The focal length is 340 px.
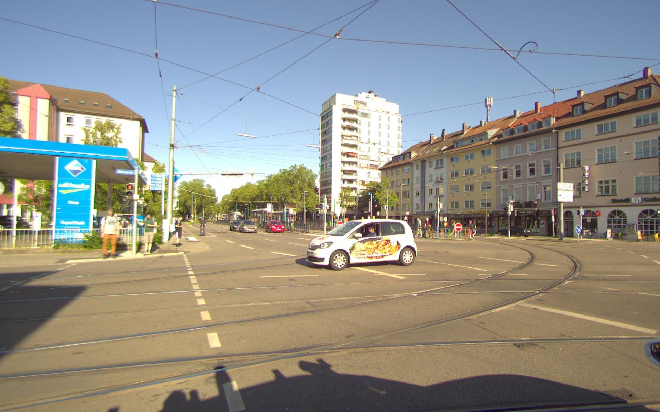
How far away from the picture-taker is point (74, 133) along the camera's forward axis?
5232 centimetres

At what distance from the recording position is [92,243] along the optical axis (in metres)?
14.5

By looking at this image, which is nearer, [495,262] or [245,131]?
[495,262]

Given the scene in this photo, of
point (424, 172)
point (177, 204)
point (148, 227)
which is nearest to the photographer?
point (148, 227)

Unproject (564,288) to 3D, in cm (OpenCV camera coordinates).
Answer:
(502, 166, 730)

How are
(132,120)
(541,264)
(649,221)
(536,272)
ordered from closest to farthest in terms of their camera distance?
(536,272) < (541,264) < (649,221) < (132,120)

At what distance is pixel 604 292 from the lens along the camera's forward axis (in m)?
6.93

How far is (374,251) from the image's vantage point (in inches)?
409

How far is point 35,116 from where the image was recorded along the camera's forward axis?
4659cm

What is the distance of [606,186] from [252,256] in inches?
1820

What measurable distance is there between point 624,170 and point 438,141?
35509mm

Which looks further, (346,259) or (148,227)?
(148,227)

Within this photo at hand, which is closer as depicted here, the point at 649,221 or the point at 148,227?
the point at 148,227

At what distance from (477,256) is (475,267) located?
3039 millimetres

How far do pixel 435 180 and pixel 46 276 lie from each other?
6602 centimetres

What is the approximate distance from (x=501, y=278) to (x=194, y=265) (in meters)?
8.41

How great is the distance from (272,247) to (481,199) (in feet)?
162

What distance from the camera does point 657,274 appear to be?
30.7ft

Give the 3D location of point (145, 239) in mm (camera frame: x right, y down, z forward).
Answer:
(-8010, 1295, 14495)

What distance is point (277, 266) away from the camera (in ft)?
32.9

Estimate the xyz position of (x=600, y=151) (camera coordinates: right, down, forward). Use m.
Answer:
(32.98, -6.77, 41.72)

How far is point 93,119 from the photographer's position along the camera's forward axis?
158 feet

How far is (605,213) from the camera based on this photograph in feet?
137
